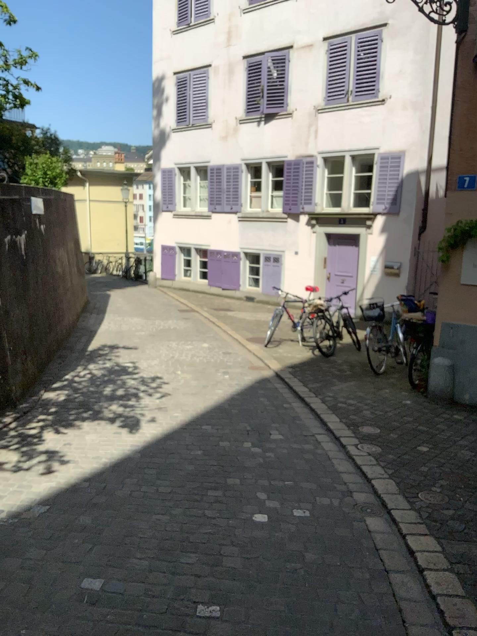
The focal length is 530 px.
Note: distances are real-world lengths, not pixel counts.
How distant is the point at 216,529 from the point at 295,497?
0.72 meters

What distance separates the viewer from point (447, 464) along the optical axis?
13.6 ft

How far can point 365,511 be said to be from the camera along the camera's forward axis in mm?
3332

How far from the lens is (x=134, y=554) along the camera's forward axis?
269 centimetres

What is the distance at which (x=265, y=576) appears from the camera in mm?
2572

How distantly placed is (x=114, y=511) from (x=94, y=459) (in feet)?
3.03

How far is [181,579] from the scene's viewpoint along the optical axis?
250 cm

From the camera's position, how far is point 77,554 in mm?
2656

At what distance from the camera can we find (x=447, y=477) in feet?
12.8

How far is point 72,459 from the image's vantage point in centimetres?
397

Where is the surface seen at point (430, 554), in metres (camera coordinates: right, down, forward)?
(1.01, 1.26, 2.82)

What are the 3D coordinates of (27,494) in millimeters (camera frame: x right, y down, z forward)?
(-1328, 1116, 3328)

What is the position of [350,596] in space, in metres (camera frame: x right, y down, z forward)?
(0.51, 1.30, 2.46)

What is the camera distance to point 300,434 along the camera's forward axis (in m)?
4.82
